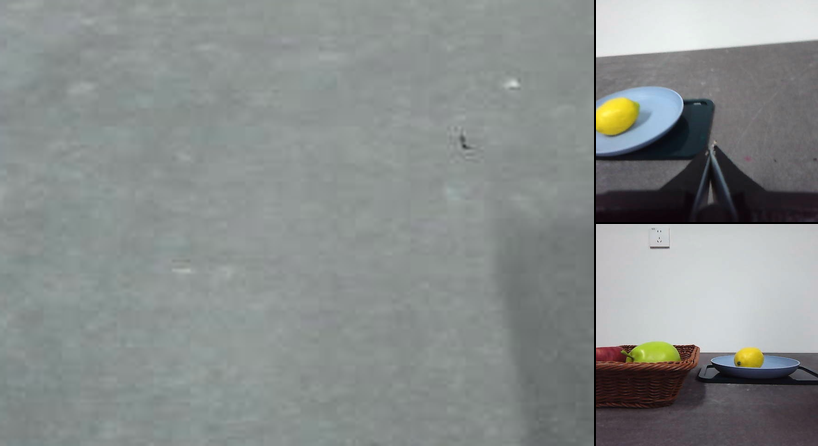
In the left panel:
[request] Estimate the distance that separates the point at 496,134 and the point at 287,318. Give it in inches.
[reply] About 7.1 in
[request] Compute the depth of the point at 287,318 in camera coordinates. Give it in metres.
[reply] About 0.372 m
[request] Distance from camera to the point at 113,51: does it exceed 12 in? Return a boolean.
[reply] True
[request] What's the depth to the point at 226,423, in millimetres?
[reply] About 324 mm
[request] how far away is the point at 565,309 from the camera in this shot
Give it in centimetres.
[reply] About 37.0 cm
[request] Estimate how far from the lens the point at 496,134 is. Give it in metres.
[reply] About 0.501 m
